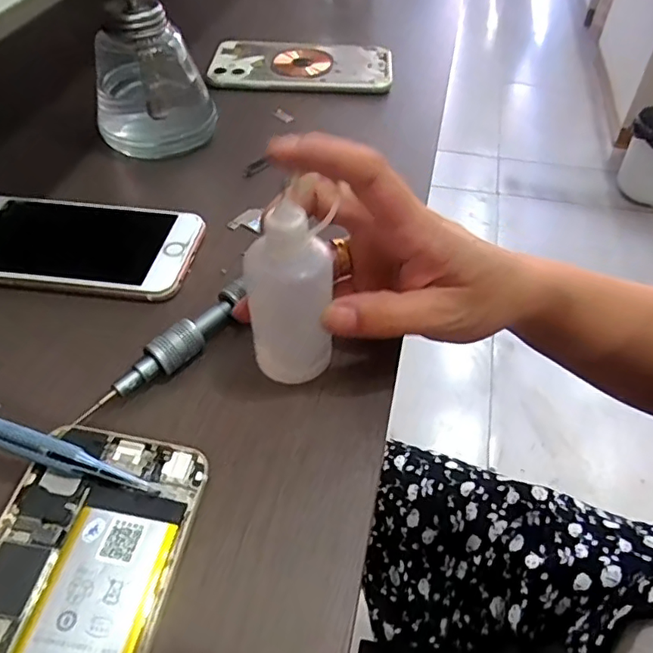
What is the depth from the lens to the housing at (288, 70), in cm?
46.0
